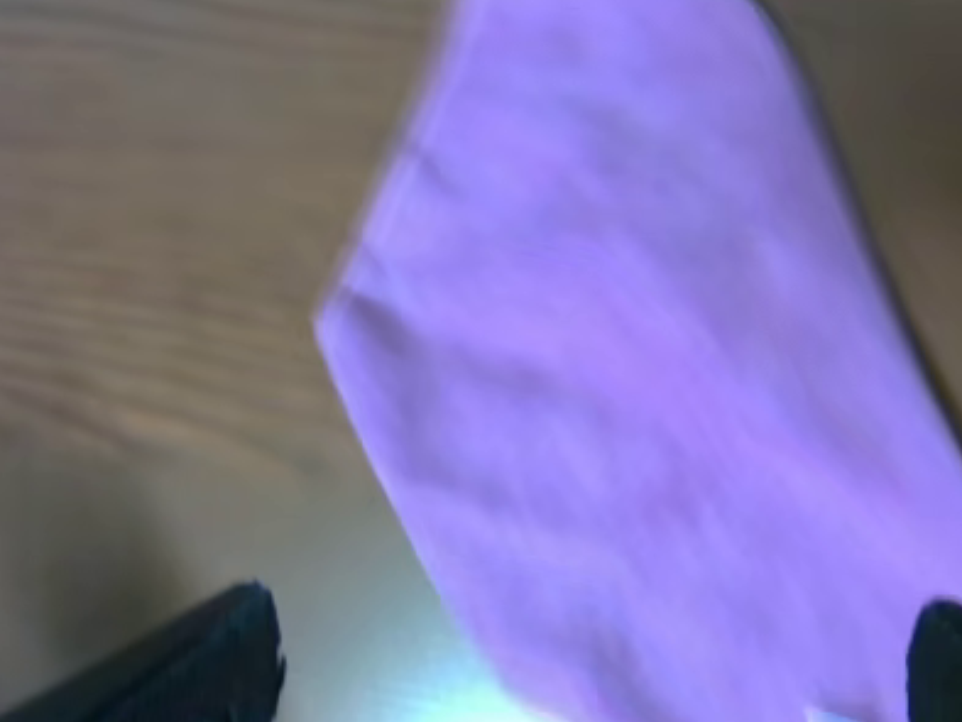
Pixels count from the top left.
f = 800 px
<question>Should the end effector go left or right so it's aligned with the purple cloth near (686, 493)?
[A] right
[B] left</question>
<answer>A</answer>
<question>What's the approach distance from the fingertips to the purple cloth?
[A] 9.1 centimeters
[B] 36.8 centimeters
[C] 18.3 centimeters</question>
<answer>C</answer>
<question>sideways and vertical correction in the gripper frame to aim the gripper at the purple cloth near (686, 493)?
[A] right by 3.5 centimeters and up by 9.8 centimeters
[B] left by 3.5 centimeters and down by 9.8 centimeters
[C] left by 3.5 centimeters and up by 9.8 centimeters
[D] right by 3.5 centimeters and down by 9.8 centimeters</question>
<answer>D</answer>
